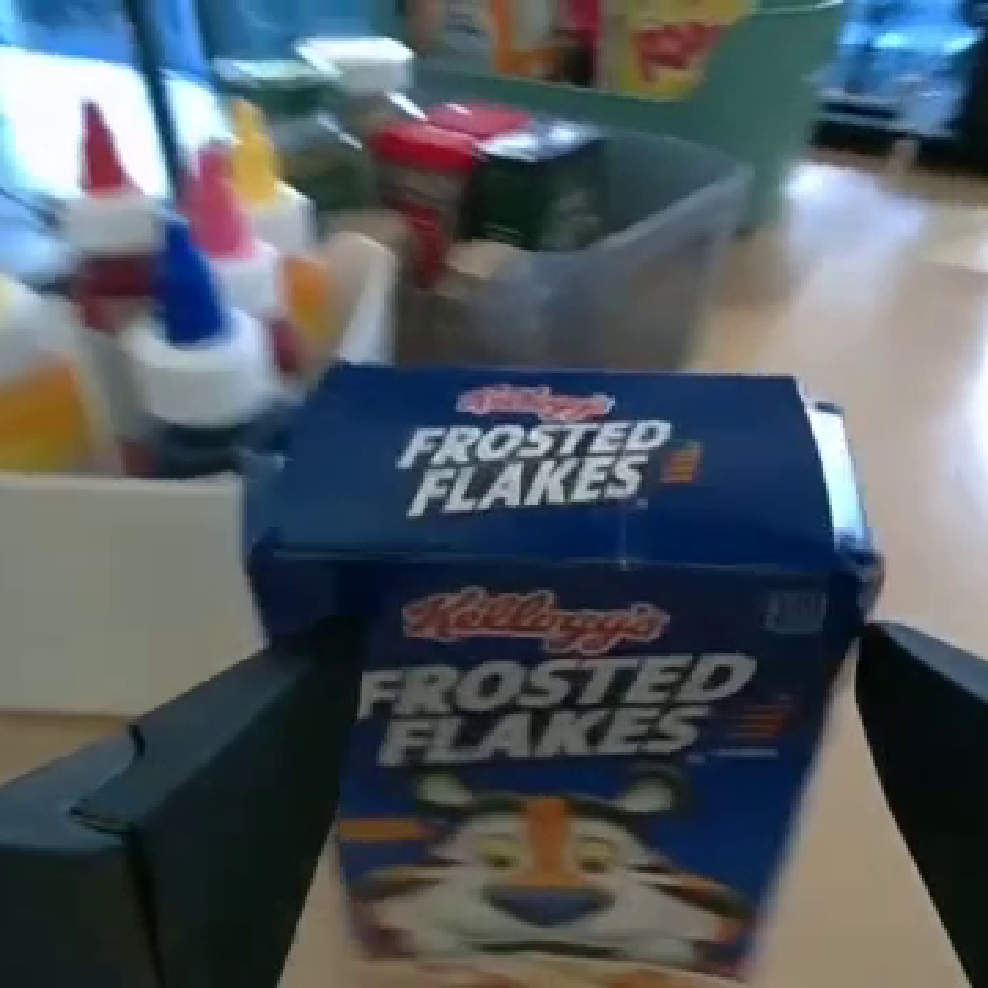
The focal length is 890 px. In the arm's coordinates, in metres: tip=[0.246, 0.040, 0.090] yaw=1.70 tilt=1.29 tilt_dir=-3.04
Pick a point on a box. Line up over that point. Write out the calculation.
Box: at (558, 660)
Going straight down, the gripper lands at: (606, 657)
Gap right in the picture ≈ -0.006 m
Gap up in the picture ≈ 0.001 m
Picture right, in the arm's axes = (cos(yaw), sin(yaw)) = (cos(1.70), sin(1.70)) = (-0.129, 0.992)
Picture up, in the arm's axes = (-sin(yaw), cos(yaw)) = (-0.992, -0.129)
Move = gap right × picture right + gap up × picture up = -0.006 × (-0.129, 0.992) + 0.001 × (-0.992, -0.129) = (0.000, -0.006) m
Goal = tip + move = (0.246, 0.040) + (0.000, -0.006) = (0.246, 0.034) m
Length of the move = √(0.000² + (-0.006)²) = 0.006 m
Lined up before moving (within 0.02 m)? 0.006 < 0.02, so yes
